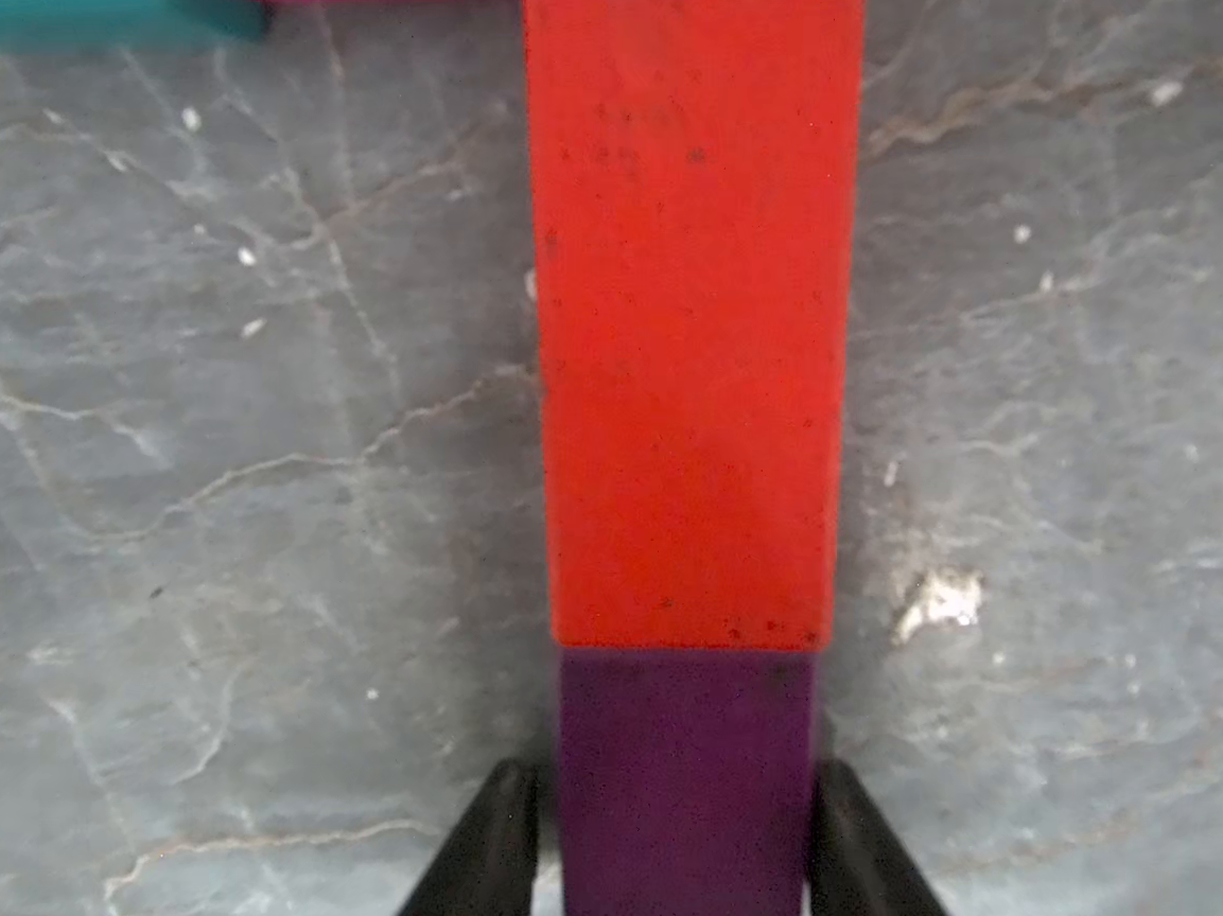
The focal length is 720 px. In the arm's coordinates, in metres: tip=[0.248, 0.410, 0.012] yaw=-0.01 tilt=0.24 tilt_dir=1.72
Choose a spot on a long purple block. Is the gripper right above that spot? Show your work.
Long purple block: at (687, 827)
Going straight down, the gripper lands at: (692, 792)
Offset right in the picture ≈ 0.000 m
Offset up in the picture ≈ 0.007 m, after correcting for the viewing angle (in raw pixels, the point is below the landing spot)
Picture right, in the arm's axes = (cos(yaw), sin(yaw)) = (cos(-0.01), sin(-0.01)) = (1.000, -0.010)
Picture up, in the arm's axes = (-sin(yaw), cos(yaw)) = (0.010, 1.000)
Move = offset right × picture right + offset up × picture up = 0.000 × (1.000, -0.010) + 0.007 × (0.010, 1.000) = (0.000, 0.007) m
Goal = tip + move = (0.248, 0.410) + (0.000, 0.007) = (0.248, 0.417) m
Length of the move = √(0.000² + 0.007²) = 0.007 m
Lined up (within 0.02 m)? 0.007 < 0.02, so yes
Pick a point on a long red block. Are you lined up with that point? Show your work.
Long red block: at (687, 310)
Going straight down, the gripper lands at: (692, 792)
Offset right in the picture ≈ -0.001 m
Offset up in the picture ≈ 0.062 m
Picture right, in the arm's axes = (cos(yaw), sin(yaw)) = (cos(-0.01), sin(-0.01)) = (1.000, -0.010)
Picture up, in the arm's axes = (-sin(yaw), cos(yaw)) = (0.010, 1.000)
Move = offset right × picture right + offset up × picture up = -0.001 × (1.000, -0.010) + 0.062 × (0.010, 1.000) = (0.000, 0.062) m
Goal = tip + move = (0.248, 0.410) + (0.000, 0.062) = (0.248, 0.472) m
Length of the move = √(0.000² + 0.062²) = 0.062 m
Lined up (within 0.02 m)? 0.062 ≥ 0.02, so no
